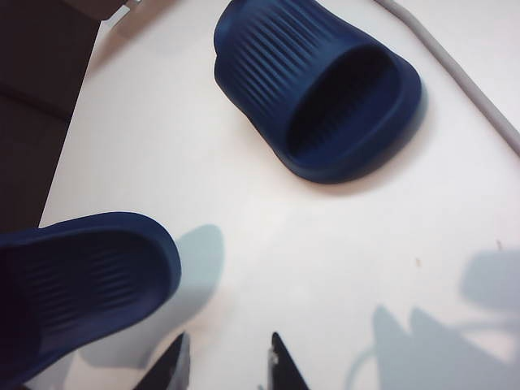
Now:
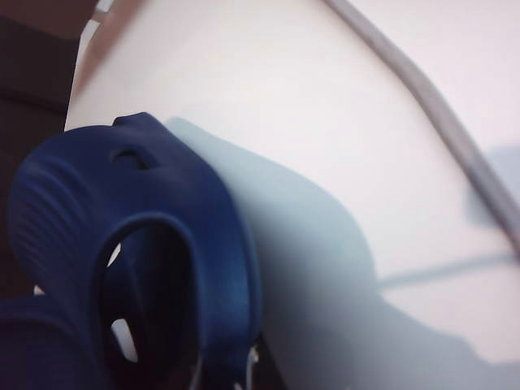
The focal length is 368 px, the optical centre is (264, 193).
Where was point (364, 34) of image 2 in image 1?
out of view
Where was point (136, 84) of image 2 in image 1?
[178, 51]
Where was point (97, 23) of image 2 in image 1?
[127, 10]
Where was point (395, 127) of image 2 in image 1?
[397, 44]
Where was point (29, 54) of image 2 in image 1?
[14, 46]
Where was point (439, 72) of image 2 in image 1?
[422, 14]
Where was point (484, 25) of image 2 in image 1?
out of view
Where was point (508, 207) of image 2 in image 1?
[453, 67]
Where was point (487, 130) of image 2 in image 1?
[445, 37]
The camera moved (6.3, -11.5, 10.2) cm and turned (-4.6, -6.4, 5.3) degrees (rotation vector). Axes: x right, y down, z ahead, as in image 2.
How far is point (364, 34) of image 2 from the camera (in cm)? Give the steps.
Match in image 1: out of view, so can't triangulate
Depth ≈ 16.5 cm
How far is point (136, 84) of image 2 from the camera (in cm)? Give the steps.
Match in image 1: (178, 51)
Lens distortion: small
Without the rotation = (178, 51) rotated by (4.6, 6.4, -5.3) degrees = (204, 26)
Parallax in x = 204 - 136 = 68 px
Pixels from centre = 204 - 264 = -60 px
Depth = (focal length * move right - pixels from centre * move ahead) / parallax = (368 * 6.3 - (-60) * 10.2) / 68 = (2318.4 - (-612)) / 68 = 2930.4 / 68 = 43.1 cm
